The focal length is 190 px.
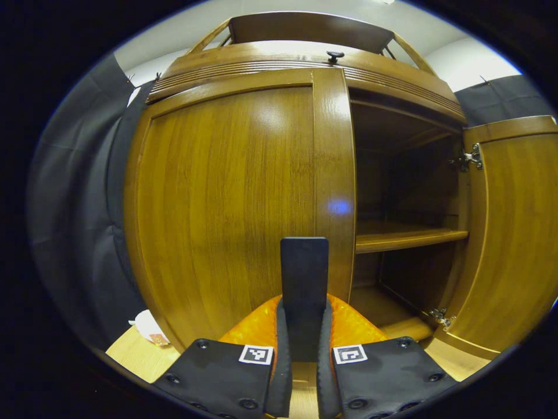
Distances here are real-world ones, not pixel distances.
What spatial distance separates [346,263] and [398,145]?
0.444 meters

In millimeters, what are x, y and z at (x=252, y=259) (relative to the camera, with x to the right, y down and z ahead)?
(-27, 56, 178)

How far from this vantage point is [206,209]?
0.594 ft

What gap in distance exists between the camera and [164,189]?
0.185m

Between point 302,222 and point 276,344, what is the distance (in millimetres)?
119

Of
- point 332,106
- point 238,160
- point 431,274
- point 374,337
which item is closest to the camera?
point 374,337

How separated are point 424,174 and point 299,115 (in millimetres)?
370

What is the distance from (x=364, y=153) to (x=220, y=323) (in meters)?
0.605

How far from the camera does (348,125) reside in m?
0.140

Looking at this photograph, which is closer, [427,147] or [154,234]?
[154,234]

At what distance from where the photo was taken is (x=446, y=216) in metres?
0.262

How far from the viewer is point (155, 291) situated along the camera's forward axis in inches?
7.66

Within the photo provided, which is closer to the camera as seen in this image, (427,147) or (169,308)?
(169,308)

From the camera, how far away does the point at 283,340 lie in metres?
0.071

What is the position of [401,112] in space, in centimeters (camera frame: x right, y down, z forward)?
(17.9, -17.1, 20.0)

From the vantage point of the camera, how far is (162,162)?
0.604 ft

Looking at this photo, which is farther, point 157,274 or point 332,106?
point 157,274

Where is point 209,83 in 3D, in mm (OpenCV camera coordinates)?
(-92, -174, 166)

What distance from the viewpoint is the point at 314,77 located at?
14.2 cm

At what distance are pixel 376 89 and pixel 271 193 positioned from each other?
22.6 centimetres

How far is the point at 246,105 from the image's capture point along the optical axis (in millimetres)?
166

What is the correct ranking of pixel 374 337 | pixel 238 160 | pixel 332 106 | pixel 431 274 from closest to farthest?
pixel 374 337 < pixel 332 106 < pixel 238 160 < pixel 431 274

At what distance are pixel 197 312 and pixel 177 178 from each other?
18.7 centimetres
